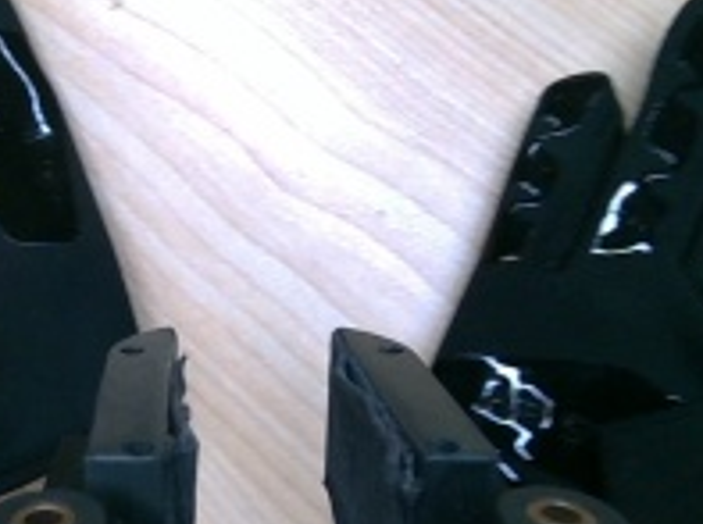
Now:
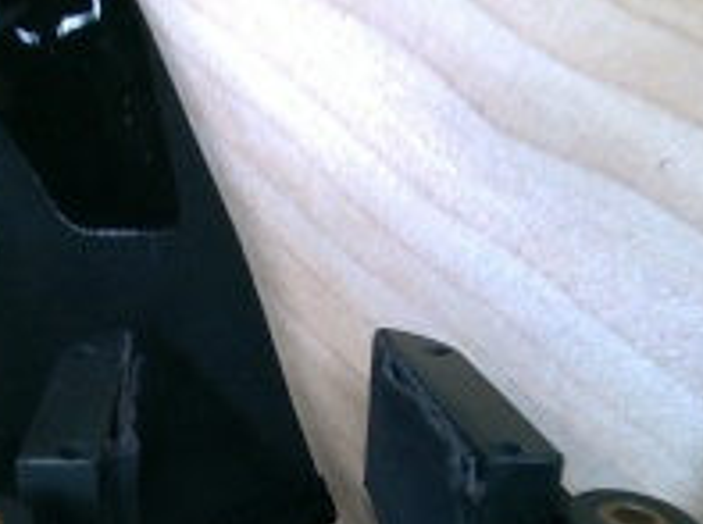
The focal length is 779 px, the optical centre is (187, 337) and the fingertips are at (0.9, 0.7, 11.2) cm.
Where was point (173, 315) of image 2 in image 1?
[76, 297]
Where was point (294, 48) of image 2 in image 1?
[157, 131]
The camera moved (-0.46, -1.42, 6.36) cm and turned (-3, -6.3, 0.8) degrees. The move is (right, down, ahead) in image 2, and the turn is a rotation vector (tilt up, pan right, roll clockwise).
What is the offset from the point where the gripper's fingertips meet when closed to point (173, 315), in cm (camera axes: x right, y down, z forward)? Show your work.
In image 1: (76, 297)
Lens distortion: small
With the camera's turn undone = (76, 297) rotated by (3, 6.3, -0.8) degrees = (161, 257)
Shift in y = 257 - 315 = -58 px
Pixels from centre = 257 - 337 = -80 px
Depth = (focal length · move down - pixels from centre · move ahead) / shift = (779 · (-1.42) - (-80) · 6.36) / (-58) = (-1106.18 - (-508.8)) / (-58) = -597.38 / (-58) = 10.3 cm
Right of the camera = (x - centre x) · depth / focal length = (173 - 187) · 10.3 / 779 = -0.2 cm
Down from the camera = (y - centre y) · depth / focal length = (315 - 337) · 10.3 / 779 = -0.3 cm
Offset = (right, down, depth) - fingertips = (-0.2, -0.3, 10.3) - (0.9, 0.7, 11.2) = (-1.1, -1.0, -0.9) cm
Between the fingers? maybe
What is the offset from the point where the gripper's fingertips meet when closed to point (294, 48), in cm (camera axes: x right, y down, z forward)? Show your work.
In image 1: (157, 131)
Lens distortion: small
With the camera's turn undone = (157, 131) rotated by (3, 6.3, -0.8) degrees = (240, 86)
Shift in x = 240 - 294 = -54 px
Pixels from centre = 240 - 187 = 53 px
Depth = (focal length · move right - pixels from centre · move ahead) / shift = (779 · (-0.46) - 53 · 6.36) / (-54) = (-358.34 - 337.08) / (-54) = -695.42 / (-54) = 12.9 cm
Right of the camera = (x - centre x) · depth / focal length = (294 - 187) · 12.9 / 779 = 1.8 cm
Down from the camera = (y - centre y) · depth / focal length = (48 - 337) · 12.9 / 779 = -4.8 cm
Offset = (right, down, depth) - fingertips = (1.8, -4.8, 12.9) - (0.9, 0.7, 11.2) = (0.9, -5.5, 1.7) cm
Between the fingers? no
